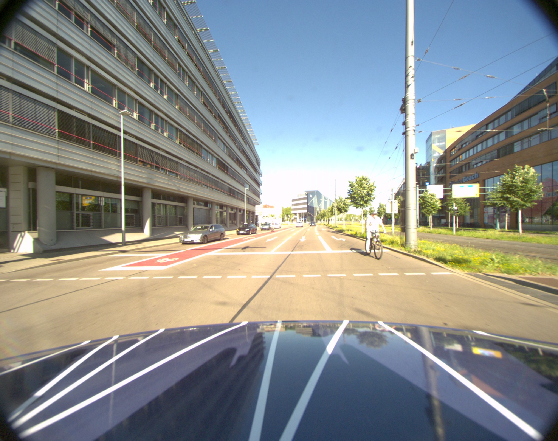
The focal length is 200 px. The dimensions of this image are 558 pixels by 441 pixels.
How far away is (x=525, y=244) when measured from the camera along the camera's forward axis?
14031mm

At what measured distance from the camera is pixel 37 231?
9670 millimetres

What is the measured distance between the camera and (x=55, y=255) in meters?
9.76

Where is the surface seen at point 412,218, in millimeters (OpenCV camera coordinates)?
(6164, -182, 9141)

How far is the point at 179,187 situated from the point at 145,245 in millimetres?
7116

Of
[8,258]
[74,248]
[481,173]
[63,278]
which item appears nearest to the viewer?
[63,278]

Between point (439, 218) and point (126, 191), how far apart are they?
8419 cm

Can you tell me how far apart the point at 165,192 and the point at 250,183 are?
31879mm

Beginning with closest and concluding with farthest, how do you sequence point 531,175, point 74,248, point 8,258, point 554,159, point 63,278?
point 63,278 < point 8,258 < point 74,248 < point 531,175 < point 554,159

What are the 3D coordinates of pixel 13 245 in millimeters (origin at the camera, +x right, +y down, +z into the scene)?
(-13088, 1120, 9618)

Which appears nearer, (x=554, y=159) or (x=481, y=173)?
(x=554, y=159)

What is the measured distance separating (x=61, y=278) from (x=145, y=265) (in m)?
2.27

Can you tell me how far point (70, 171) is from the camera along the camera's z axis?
1048cm

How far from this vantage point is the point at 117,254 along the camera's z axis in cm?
1050

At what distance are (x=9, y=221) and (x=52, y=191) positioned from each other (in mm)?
2320

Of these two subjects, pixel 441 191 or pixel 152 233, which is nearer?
pixel 152 233

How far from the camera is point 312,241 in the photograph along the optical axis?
1637 cm

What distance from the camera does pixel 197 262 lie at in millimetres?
8406

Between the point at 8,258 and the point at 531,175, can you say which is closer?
the point at 8,258

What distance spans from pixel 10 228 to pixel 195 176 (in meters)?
13.7

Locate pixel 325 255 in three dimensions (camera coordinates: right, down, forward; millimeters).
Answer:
(2167, 1578, 9432)

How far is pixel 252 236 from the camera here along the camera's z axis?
74.9 feet

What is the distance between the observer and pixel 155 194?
57.7 ft
